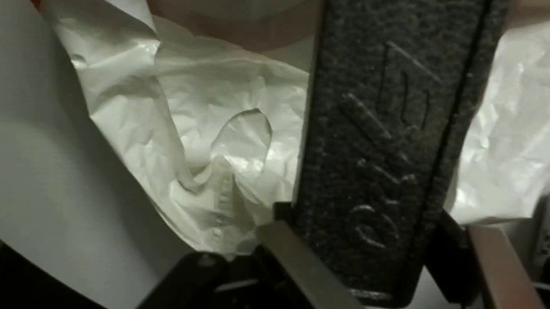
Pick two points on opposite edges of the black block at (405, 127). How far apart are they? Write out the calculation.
Actual size ≈ 4.9 cm
Endpoints: (307, 113), (464, 136)
Apparent size = √((464 − 307)² + (136 − 113)²) = 159 px
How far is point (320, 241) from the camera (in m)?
0.15
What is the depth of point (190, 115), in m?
0.29
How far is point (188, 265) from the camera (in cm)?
11.2
